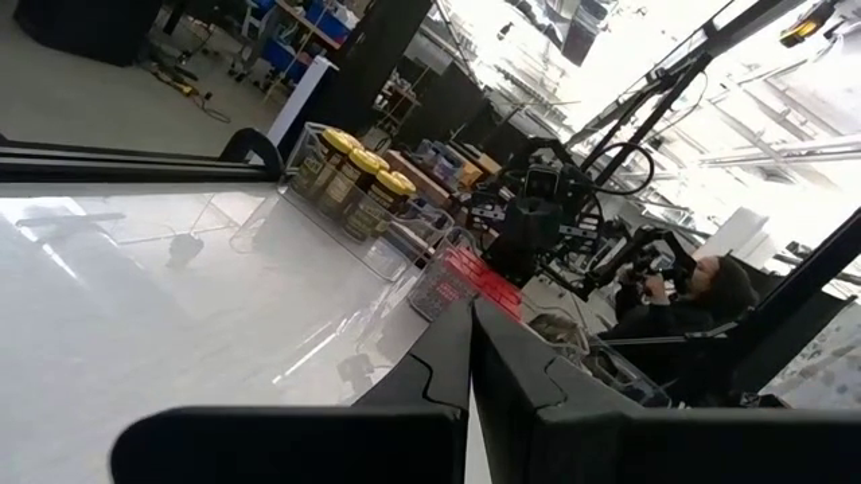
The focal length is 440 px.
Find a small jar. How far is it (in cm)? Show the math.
Location: (351, 182)
Edges: (324, 212), (372, 155)
Size in pixels = sqrt((372 - 324)^2 + (212 - 155)^2) = 75 px
True size ≈ 11.2 cm
Distance from the camera = focal length * true size / size in pixels = 440 * 11.2 / 75 = 65.7 cm
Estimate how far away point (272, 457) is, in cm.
3.4
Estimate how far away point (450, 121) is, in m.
3.747
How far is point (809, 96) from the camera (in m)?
3.241
